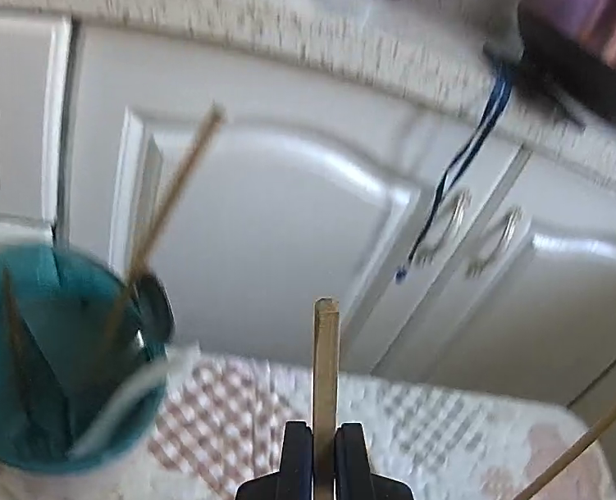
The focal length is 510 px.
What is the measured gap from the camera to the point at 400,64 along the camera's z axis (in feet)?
1.33

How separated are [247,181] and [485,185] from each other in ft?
0.81

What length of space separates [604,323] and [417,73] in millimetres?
537

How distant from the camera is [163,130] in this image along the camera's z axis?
453 millimetres

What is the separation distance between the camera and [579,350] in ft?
2.41

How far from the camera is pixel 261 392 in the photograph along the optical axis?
1.310ft

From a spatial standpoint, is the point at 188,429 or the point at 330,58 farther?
the point at 330,58

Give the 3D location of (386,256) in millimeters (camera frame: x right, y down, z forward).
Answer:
(90, 7, 574)

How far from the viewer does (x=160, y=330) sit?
0.26 metres

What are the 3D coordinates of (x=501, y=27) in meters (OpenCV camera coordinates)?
(0.353, -0.426, 0.833)

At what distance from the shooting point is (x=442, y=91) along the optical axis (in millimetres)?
424

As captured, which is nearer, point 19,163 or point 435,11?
point 19,163

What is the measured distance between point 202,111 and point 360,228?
21.1cm

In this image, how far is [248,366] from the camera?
1.365 feet

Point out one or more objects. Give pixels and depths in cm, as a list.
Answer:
- quilted mat (490, 440): 43.9 cm
- pale wooden chopstick (324, 407): 11.3 cm

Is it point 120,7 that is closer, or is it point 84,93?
point 120,7

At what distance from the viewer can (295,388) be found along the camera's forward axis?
1.360 ft

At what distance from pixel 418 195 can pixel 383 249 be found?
79 mm
